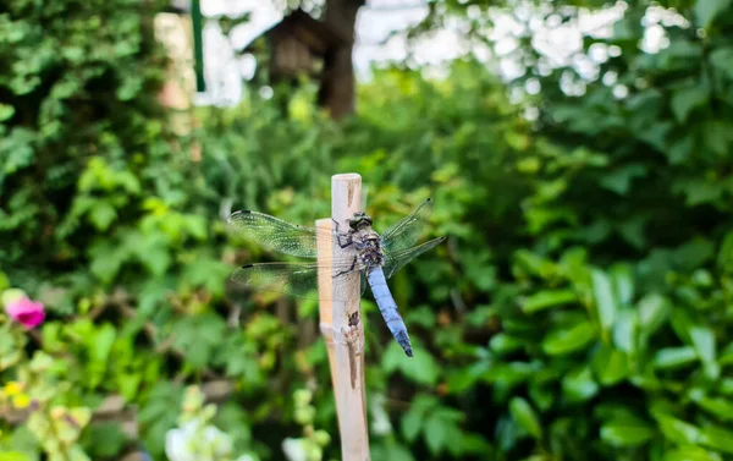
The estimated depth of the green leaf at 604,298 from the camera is 1073 millimetres.
